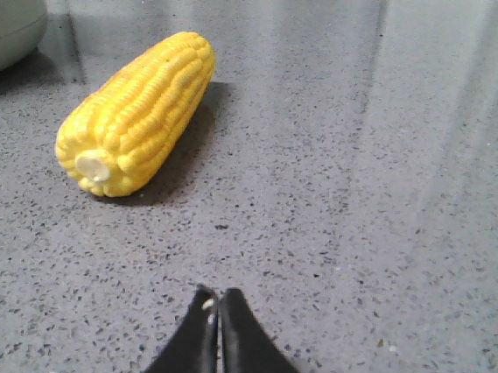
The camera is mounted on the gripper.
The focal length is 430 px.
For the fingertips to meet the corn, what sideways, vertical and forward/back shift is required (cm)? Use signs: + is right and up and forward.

(-4.7, 2.9, 9.2)

